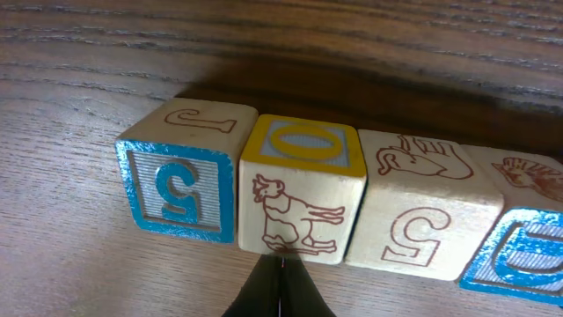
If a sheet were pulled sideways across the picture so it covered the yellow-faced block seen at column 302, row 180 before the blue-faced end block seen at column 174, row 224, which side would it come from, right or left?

right

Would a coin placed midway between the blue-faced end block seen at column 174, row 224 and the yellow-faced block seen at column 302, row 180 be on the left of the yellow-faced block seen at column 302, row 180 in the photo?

yes

